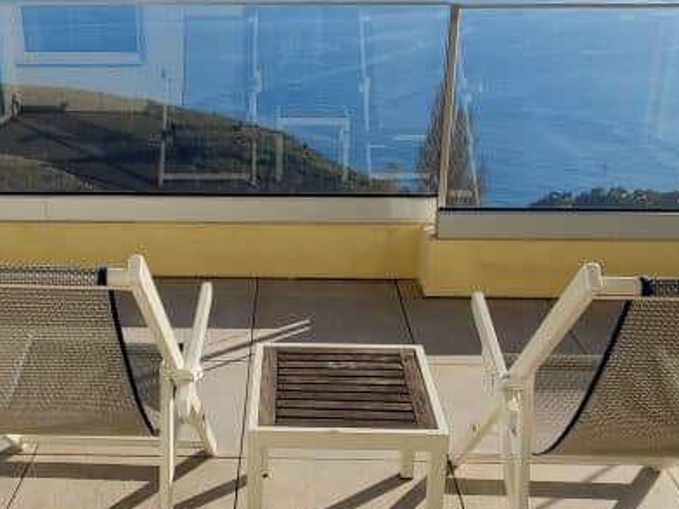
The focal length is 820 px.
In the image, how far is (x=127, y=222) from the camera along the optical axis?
408 cm

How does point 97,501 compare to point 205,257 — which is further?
point 205,257

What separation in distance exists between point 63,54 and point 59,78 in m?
0.12

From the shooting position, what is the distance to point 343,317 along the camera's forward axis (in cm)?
376

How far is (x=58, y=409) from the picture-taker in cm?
171

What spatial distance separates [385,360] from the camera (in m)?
2.50

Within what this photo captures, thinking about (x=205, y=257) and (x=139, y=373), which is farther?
(x=205, y=257)

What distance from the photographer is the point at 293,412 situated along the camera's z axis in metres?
2.14

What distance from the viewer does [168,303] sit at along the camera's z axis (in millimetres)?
3808

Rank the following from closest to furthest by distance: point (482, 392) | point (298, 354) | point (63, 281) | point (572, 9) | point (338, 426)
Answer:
point (63, 281), point (338, 426), point (298, 354), point (482, 392), point (572, 9)

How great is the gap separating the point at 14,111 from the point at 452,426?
8.66ft

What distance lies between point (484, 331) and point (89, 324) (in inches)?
40.4

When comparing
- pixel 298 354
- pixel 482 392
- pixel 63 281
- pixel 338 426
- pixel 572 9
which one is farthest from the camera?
pixel 572 9

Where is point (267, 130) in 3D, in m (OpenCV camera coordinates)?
(-0.37, -0.61, 4.11)

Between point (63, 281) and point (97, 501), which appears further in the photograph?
point (97, 501)

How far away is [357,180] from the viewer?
13.7 feet

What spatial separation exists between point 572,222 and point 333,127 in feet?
4.06

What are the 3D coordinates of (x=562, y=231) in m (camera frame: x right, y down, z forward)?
(1.05, -0.10, 4.06)

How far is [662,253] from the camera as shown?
4.06 meters

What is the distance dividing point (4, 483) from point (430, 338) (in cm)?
186

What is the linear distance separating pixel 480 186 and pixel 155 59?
5.52 feet

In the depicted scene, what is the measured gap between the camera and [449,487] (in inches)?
98.3

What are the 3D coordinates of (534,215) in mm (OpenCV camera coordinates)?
(919, -180, 4057)
